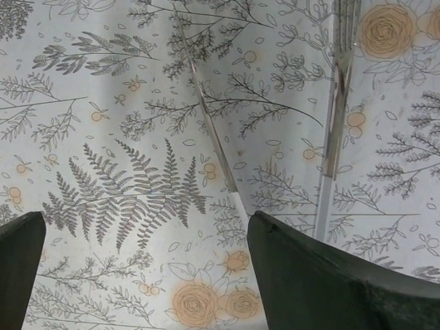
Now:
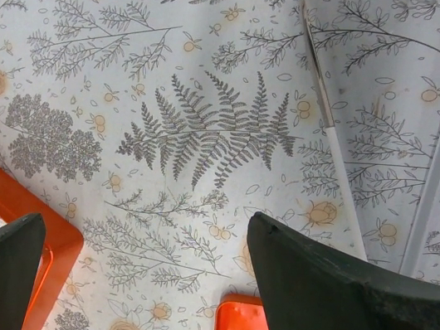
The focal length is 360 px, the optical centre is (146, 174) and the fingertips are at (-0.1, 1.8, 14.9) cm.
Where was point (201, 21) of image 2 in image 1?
[105, 92]
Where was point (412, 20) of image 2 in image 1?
[288, 91]
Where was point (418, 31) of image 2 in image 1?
[293, 101]
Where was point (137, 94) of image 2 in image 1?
[50, 165]
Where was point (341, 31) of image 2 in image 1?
[233, 100]
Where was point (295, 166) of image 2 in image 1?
[209, 222]
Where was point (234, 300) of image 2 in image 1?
out of view
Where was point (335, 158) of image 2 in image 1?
[240, 212]
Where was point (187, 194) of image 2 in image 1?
[113, 257]
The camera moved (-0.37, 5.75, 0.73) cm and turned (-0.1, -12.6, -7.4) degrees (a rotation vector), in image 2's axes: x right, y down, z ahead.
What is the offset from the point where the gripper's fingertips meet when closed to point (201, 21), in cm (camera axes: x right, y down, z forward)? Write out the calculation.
Match in image 1: (105, 92)
Lens distortion: small
Corrected for the turn = (105, 92) rotated by (0.1, 12.6, 7.4) degrees = (195, 92)
Disparity in y = 92 - 21 = 71 px
Pixels from centre = 92 - 174 = -82 px
Depth = (focal length · move down - pixels from centre · move ahead) / disparity = (360 · 5.75 - (-82) · 0.73) / 71 = (2070 - (-59.86)) / 71 = 2129.86 / 71 = 30.0 cm
Right of the camera = (x - centre x) · depth / focal length = (201 - 146) · 30.0 / 360 = 4.6 cm
Down from the camera = (y - centre y) · depth / focal length = (21 - 174) · 30.0 / 360 = -12.8 cm
From the fingertips = (right, down, depth) - fingertips = (4.6, -12.8, 30.0) - (-0.1, 1.8, 14.9) = (4.7, -14.6, 15.1) cm
If I closed now, would that point be between the fingertips? no
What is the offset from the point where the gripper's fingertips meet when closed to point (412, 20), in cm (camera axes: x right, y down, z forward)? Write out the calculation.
Match in image 1: (288, 91)
Lens distortion: small
Corrected for the turn = (288, 91) rotated by (0.1, 12.6, 7.4) degrees = (401, 107)
Disparity in y = 107 - 20 = 87 px
Pixels from centre = 107 - 174 = -67 px
Depth = (focal length · move down - pixels from centre · move ahead) / disparity = (360 · 5.75 - (-67) · 0.73) / 87 = (2070 - (-48.91)) / 87 = 2118.91 / 87 = 24.4 cm
Right of the camera ≈ 18.3 cm
Down from the camera ≈ -10.6 cm
From the fingertips = (right, down, depth) - fingertips = (18.3, -10.6, 24.4) - (-0.1, 1.8, 14.9) = (18.4, -12.4, 9.5) cm
If I closed now, would that point be between the fingertips? no
